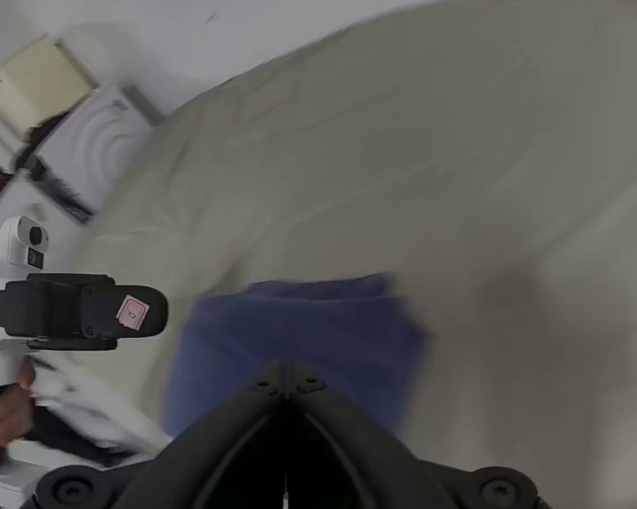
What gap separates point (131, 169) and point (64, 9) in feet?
3.574

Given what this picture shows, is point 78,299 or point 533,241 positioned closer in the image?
point 78,299

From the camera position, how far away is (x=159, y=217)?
58.8 cm

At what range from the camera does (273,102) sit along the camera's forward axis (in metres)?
0.663

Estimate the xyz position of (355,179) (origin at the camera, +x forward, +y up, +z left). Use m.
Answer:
(0.371, 0.091, -0.046)

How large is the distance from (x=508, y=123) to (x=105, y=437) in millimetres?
1610

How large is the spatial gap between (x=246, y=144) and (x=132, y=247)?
326mm

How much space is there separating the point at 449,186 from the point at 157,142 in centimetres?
107.0

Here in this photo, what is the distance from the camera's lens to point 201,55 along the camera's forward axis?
109.6cm

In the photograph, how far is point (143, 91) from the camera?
1.304m

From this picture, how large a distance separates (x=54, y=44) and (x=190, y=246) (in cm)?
167.4

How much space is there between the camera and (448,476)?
0.190 feet

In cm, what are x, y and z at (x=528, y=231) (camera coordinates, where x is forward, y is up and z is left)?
(23.3, 1.7, -18.4)

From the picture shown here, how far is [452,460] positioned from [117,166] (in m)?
1.487

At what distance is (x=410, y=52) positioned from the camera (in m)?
0.518

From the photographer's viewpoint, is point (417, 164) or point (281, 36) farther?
point (281, 36)

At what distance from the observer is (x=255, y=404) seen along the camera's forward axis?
8.1 centimetres

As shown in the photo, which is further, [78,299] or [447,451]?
[447,451]

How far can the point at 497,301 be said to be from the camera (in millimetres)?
219

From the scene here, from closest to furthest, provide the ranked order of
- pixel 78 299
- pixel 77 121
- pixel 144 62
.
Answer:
pixel 78 299 → pixel 77 121 → pixel 144 62

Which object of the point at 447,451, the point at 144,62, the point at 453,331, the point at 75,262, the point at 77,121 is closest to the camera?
the point at 447,451

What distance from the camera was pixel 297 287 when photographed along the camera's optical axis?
321 mm

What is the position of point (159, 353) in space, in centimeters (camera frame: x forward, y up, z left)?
(36.1, -13.5, 20.6)
